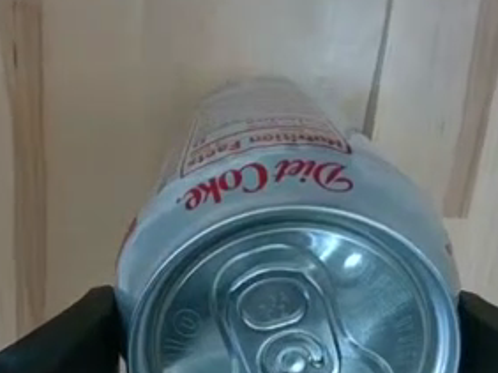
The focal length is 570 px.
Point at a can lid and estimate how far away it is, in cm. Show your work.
Position in the image: (295, 333)
Edge pixels: (129, 349), (458, 349)
Size in pixels = 458 - 129 = 329 px
Real size ≈ 5.3 cm
Distance from the camera = focal length * real size / size in pixels = 570 * 5.3 / 329 = 9.2 cm
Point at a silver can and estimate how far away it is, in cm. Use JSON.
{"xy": [288, 281], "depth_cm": 9.0}
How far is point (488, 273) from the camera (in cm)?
23.4
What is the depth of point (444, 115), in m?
0.215
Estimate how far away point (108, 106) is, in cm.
20.9
